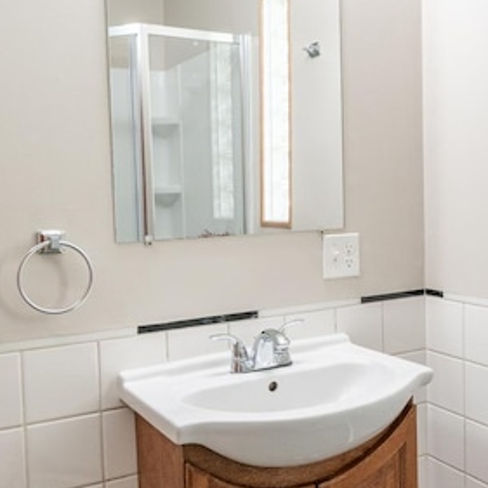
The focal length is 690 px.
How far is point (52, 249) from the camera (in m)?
1.46
